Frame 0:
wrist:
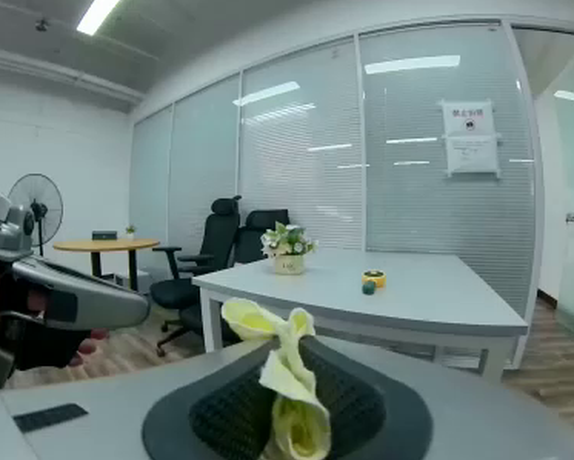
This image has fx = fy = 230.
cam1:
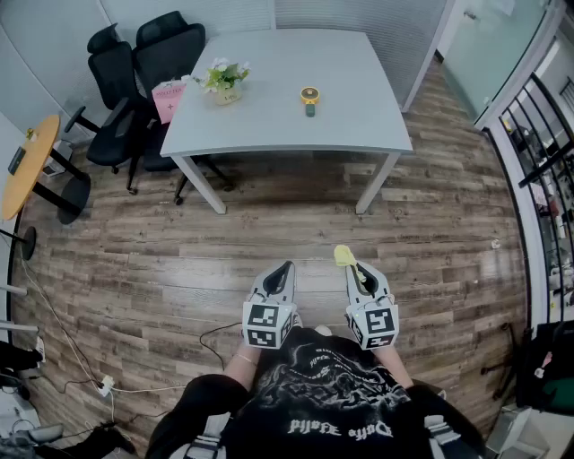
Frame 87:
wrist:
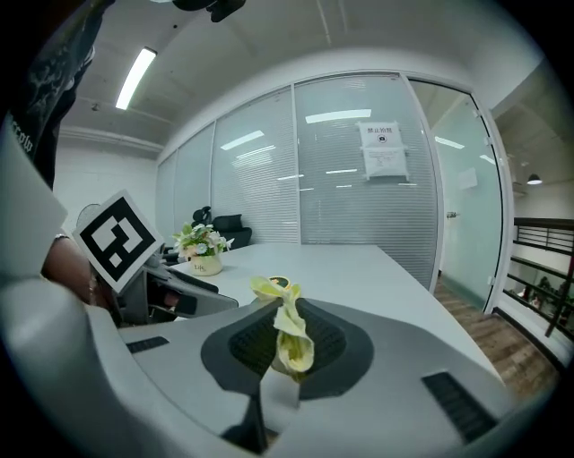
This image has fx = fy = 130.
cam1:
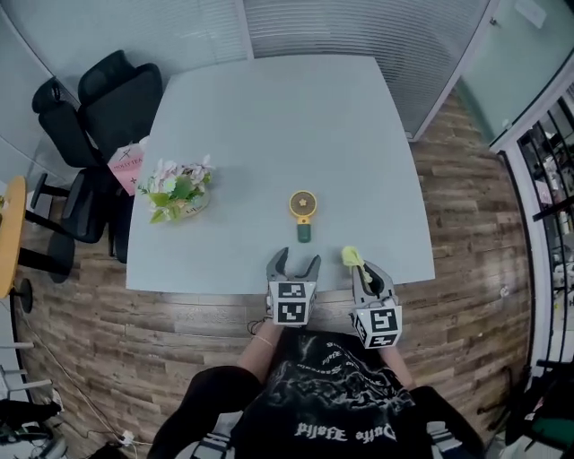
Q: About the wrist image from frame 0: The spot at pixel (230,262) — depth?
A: 180 centimetres
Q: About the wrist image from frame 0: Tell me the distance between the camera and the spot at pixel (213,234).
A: 197 centimetres
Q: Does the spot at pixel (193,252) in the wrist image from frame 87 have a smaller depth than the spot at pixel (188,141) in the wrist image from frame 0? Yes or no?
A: yes
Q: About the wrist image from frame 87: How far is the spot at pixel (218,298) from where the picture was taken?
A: 15 centimetres
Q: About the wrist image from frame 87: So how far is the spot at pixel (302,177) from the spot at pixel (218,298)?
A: 111 centimetres
